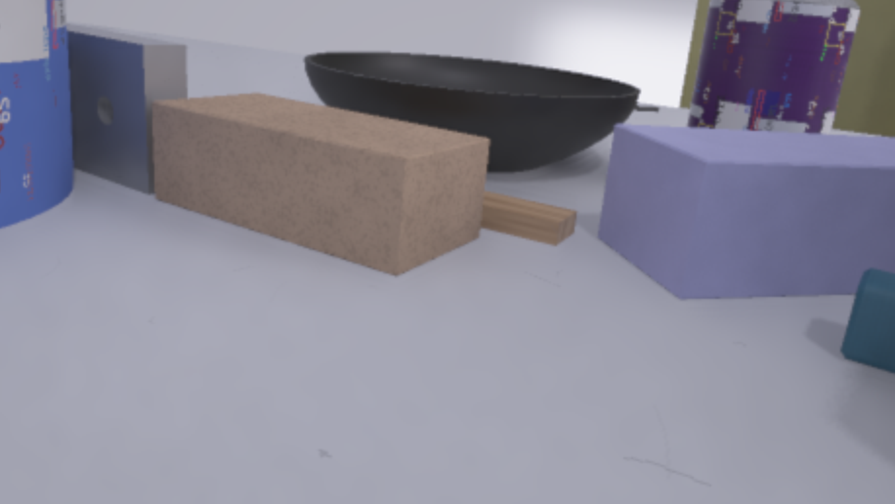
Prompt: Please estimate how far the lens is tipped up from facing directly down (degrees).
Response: 70

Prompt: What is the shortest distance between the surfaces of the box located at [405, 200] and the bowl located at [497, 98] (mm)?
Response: 42

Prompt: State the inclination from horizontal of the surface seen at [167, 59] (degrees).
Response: 90

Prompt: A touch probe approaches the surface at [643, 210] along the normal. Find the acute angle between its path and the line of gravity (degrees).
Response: 90

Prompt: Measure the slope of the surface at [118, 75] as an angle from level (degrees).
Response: 90

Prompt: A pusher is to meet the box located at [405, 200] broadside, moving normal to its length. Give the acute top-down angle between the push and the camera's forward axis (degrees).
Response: 32

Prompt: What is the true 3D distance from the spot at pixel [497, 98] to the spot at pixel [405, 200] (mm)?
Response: 121

